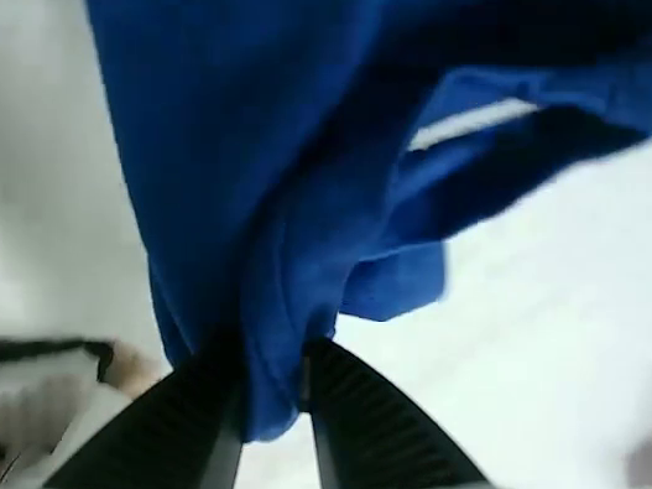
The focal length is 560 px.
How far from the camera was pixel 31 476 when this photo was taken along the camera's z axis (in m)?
0.218

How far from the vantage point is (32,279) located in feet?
0.722

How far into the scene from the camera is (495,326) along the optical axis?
0.213 metres

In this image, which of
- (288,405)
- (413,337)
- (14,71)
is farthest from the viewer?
(413,337)

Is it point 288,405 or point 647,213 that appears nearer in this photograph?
point 288,405

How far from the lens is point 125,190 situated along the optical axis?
0.650ft

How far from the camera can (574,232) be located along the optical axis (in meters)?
0.193

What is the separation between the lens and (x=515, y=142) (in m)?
0.168

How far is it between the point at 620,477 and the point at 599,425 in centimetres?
3.5

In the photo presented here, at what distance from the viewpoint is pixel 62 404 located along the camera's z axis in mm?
230

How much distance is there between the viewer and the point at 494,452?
0.802 feet

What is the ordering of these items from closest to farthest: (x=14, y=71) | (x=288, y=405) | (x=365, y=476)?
(x=365, y=476), (x=288, y=405), (x=14, y=71)

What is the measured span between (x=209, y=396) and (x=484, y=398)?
0.513 ft

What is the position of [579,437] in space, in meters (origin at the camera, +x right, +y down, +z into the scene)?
(0.107, 0.081, 0.236)

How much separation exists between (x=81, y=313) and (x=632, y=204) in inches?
8.23

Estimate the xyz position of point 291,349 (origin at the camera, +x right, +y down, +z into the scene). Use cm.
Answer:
(-0.8, 2.4, 12.7)

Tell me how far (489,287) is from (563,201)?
0.040 metres

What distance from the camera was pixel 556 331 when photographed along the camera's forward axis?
0.212 meters

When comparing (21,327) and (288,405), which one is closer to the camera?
(288,405)

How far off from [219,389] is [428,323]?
0.404ft

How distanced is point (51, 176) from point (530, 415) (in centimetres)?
20.8

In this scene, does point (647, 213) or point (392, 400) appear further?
point (647, 213)

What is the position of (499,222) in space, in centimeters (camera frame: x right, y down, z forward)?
(5.9, -0.8, 19.3)
